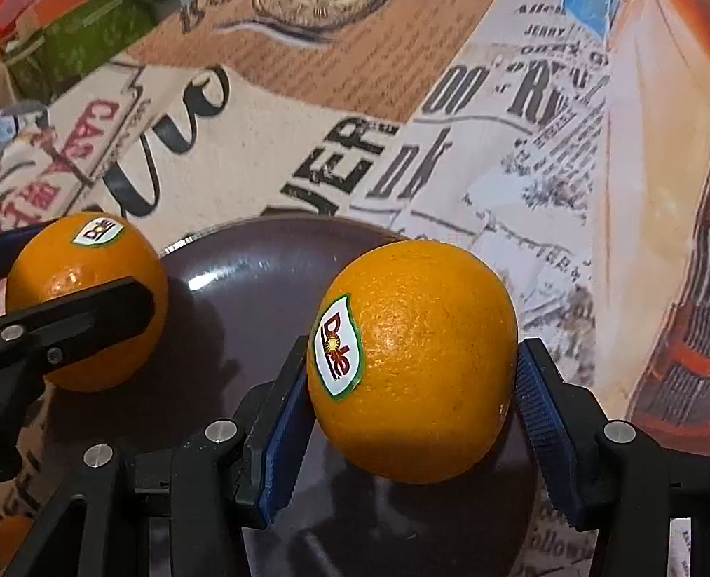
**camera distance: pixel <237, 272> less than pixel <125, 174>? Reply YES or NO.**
YES.

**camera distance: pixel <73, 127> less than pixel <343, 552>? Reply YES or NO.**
NO.

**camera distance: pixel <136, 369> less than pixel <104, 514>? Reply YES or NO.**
NO.

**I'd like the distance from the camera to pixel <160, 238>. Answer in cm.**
22.8cm.

